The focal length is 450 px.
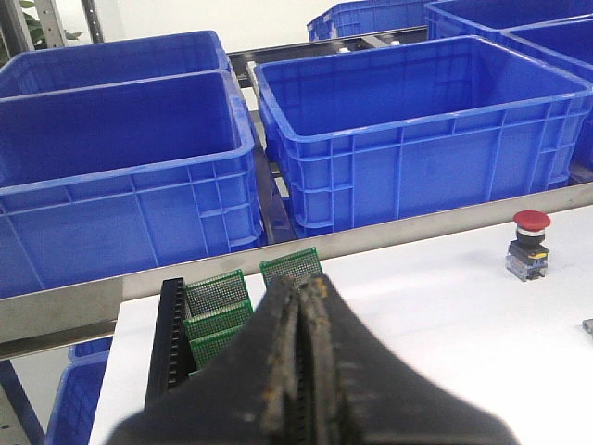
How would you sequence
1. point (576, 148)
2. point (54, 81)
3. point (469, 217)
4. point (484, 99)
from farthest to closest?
point (54, 81), point (484, 99), point (576, 148), point (469, 217)

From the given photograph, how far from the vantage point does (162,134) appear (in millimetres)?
802

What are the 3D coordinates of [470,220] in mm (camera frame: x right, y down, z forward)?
(247, 26, 653)

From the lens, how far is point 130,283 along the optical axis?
578mm

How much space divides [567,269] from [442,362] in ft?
0.74

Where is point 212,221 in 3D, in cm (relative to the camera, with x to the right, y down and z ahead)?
(-10.6, 2.4, 57.0)

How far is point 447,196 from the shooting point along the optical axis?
2.098 feet

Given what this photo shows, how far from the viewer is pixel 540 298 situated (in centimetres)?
50.8

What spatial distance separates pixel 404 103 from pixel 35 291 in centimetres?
68.6

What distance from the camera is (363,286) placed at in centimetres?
56.2

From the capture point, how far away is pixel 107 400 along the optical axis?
439 mm

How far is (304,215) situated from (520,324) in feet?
0.92

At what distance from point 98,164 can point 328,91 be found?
1.409ft

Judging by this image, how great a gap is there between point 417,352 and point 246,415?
0.43m

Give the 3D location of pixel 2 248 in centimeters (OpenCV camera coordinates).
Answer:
(-33.8, 5.4, 52.5)

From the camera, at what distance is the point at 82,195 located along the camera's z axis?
20.02 inches

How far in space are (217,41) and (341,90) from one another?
1.066 ft

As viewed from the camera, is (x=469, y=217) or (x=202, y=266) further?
(x=469, y=217)

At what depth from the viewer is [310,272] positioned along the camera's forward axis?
457 mm

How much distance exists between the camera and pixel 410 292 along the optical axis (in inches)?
21.30

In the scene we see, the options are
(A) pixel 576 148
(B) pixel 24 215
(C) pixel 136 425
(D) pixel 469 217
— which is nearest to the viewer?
(C) pixel 136 425

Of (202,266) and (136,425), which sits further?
(202,266)

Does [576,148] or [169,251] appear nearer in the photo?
[169,251]
